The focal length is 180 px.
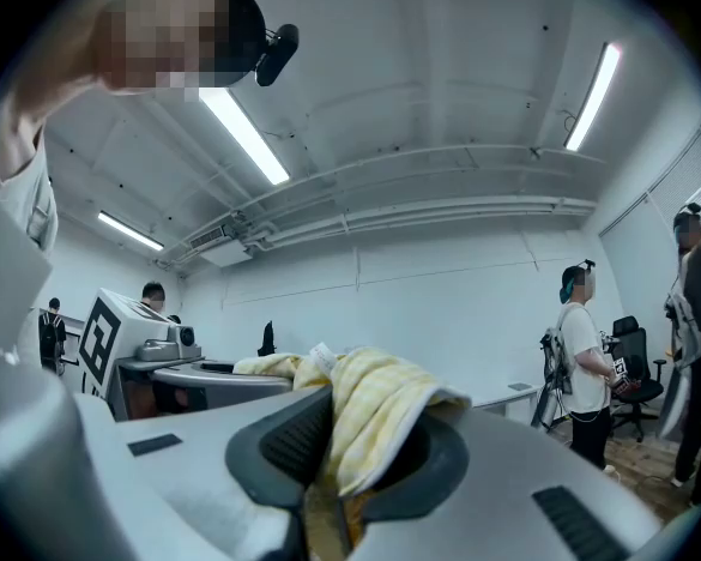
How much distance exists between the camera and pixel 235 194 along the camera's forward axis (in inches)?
87.75

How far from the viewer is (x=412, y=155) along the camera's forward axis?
2078mm

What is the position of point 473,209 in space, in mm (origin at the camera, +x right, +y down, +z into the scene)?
(1365, -814, 1722)

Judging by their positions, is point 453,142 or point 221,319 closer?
point 453,142

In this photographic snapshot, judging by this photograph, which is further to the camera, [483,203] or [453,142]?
[453,142]

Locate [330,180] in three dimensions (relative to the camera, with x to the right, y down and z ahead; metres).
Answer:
(-0.273, -1.339, 2.259)

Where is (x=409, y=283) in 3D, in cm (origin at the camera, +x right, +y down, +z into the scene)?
(69.3, 3.2, 207.1)

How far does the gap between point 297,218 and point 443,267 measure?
84.68 inches

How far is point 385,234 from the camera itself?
2389 millimetres

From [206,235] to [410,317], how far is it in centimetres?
296.6

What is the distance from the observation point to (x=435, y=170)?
1.83m

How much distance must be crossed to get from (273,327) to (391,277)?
5.629 ft

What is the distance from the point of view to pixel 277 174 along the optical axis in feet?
4.69

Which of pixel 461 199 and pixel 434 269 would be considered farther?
pixel 434 269

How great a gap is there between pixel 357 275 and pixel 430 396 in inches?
86.81

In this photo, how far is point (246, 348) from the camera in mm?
2366

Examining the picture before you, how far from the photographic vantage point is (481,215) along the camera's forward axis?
1.77m

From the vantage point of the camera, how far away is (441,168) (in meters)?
1.83

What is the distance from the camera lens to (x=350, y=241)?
249.7 centimetres

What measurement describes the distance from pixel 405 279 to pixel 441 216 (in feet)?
2.78

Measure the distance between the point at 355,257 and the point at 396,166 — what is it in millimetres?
1395

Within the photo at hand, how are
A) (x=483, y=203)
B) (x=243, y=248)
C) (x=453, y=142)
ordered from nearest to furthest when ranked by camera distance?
1. (x=483, y=203)
2. (x=453, y=142)
3. (x=243, y=248)

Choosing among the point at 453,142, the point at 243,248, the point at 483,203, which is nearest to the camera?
the point at 483,203
